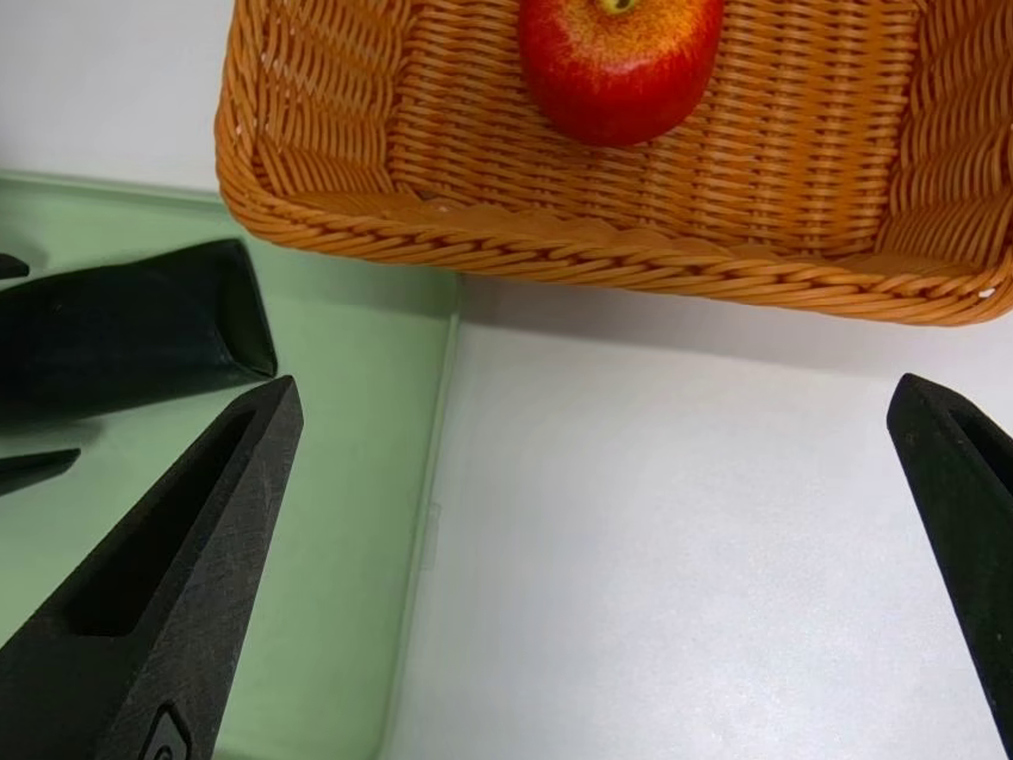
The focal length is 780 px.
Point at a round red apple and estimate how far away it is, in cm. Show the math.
Pixel: (617, 55)
Opposite edges: (523, 72), (710, 72)
Size in pixels = 710 - 523 = 187 px
Actual size ≈ 6.9 cm
Depth = focal length * actual size / size in pixels = 780 * 6.9 / 187 = 28.8 cm
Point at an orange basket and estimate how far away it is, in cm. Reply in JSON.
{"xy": [856, 186], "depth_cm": 32.4}
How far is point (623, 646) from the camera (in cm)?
34.5
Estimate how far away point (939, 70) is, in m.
0.305
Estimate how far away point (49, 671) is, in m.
0.068
